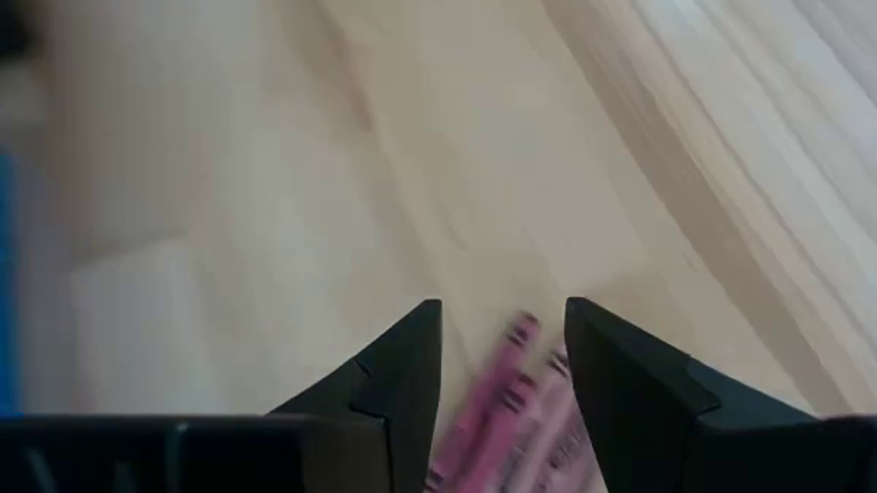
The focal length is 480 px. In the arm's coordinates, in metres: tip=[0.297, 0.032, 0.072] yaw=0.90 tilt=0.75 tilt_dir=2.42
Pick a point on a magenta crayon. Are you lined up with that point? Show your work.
Magenta crayon: at (462, 436)
Where the gripper would land, going straight down: (479, 362)
Gap right in the picture ≈ -0.007 m
Gap up in the picture ≈ -0.027 m
Picture right, in the arm's axes = (cos(yaw), sin(yaw)) = (cos(0.90), sin(0.90)) = (0.622, 0.783)
Picture up, in the arm's axes = (-sin(yaw), cos(yaw)) = (-0.783, 0.622)
Move = gap right × picture right + gap up × picture up = -0.007 × (0.622, 0.783) + (-0.027) × (-0.783, 0.622) = (0.017, -0.022) m
Goal = tip + move = (0.297, 0.032) + (0.017, -0.022) = (0.314, 0.010) m
Distance to move = √(0.017² + (-0.022)²) = 0.028 m
Lined up (within 0.02 m)? 0.028 ≥ 0.02, so no
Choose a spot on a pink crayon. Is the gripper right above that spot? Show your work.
Pink crayon: at (550, 407)
Where the gripper would land, going straight down: (479, 362)
Gap right in the picture ≈ 0.027 m
Gap up in the picture ≈ -0.017 m
Picture right, in the arm's axes = (cos(yaw), sin(yaw)) = (cos(0.90), sin(0.90)) = (0.622, 0.783)
Picture up, in the arm's axes = (-sin(yaw), cos(yaw)) = (-0.783, 0.622)
Move = gap right × picture right + gap up × picture up = 0.027 × (0.622, 0.783) + (-0.017) × (-0.783, 0.622) = (0.030, 0.011) m
Goal = tip + move = (0.297, 0.032) + (0.030, 0.011) = (0.327, 0.043) m
Distance to move = √(0.030² + 0.011²) = 0.032 m
Lined up (within 0.02 m)? 0.032 ≥ 0.02, so no
